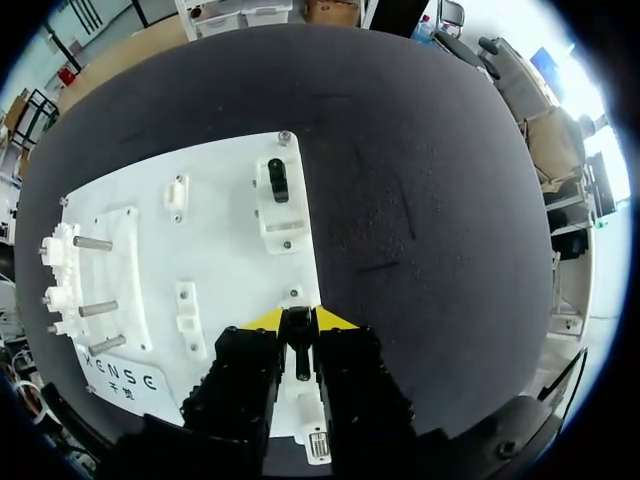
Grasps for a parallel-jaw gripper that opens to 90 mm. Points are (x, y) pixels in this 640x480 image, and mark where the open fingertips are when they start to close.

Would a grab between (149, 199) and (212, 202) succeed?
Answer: Yes

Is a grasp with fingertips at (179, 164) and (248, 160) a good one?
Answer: No

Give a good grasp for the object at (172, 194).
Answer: [[161, 195], [198, 199]]

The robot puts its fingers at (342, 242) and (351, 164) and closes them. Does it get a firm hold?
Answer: No

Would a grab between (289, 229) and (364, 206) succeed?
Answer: No

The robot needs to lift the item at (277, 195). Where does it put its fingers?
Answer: [[243, 161], [321, 224]]

